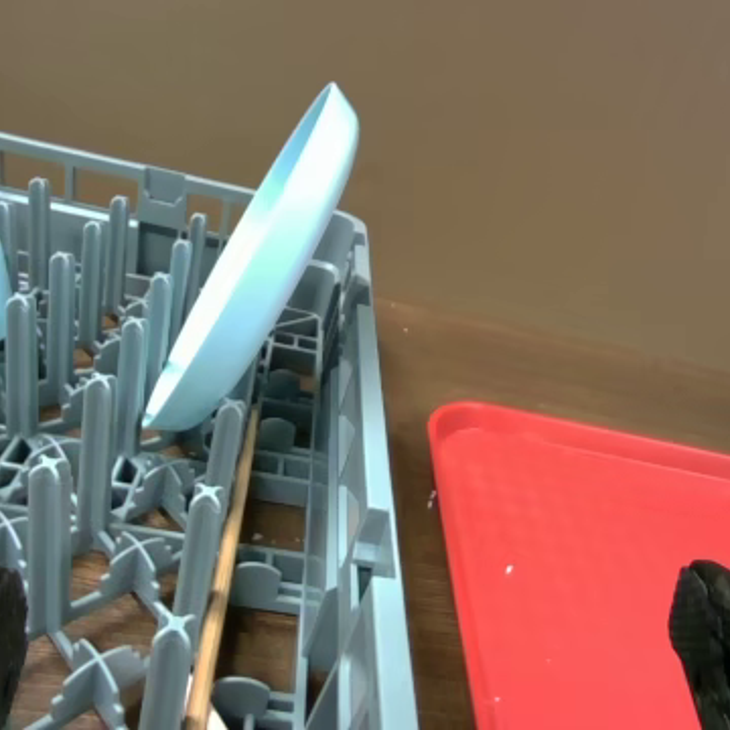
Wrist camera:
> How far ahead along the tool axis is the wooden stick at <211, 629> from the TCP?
9.5 cm.
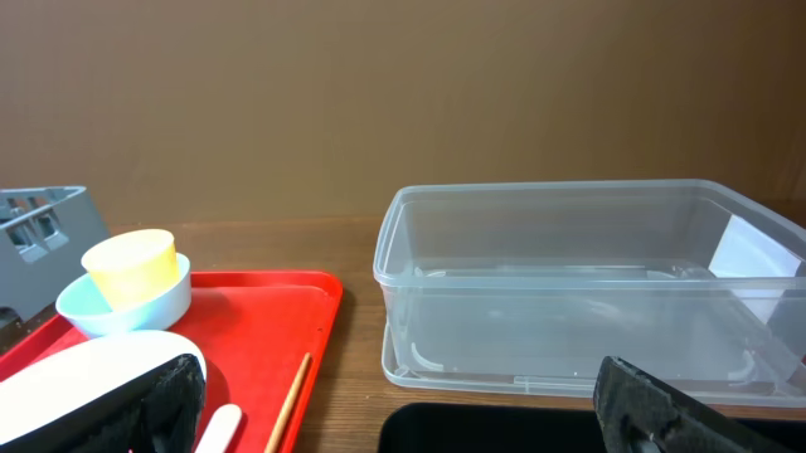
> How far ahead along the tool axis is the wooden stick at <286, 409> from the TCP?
15.0 cm.
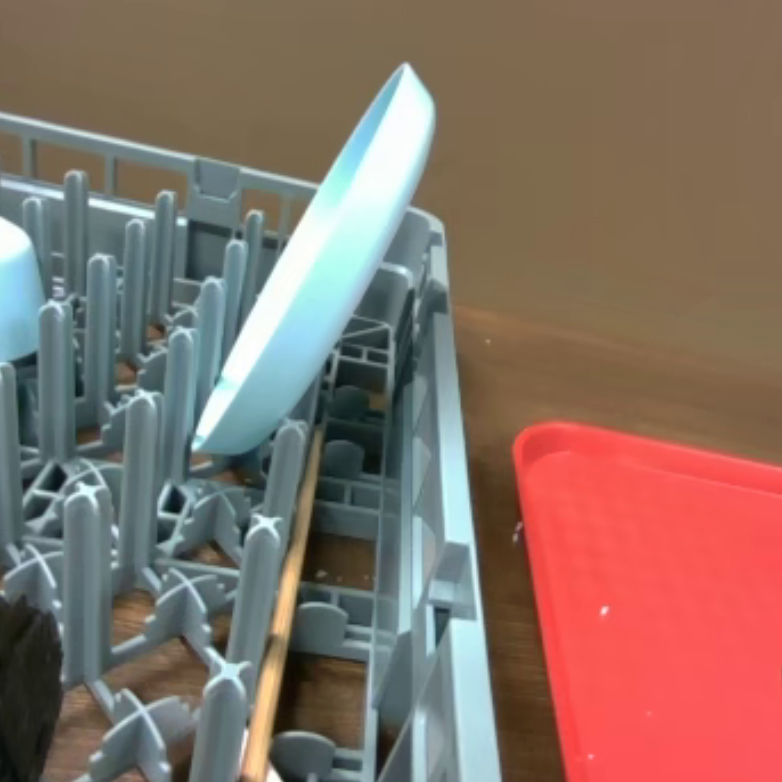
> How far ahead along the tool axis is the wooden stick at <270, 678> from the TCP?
9.5 cm.
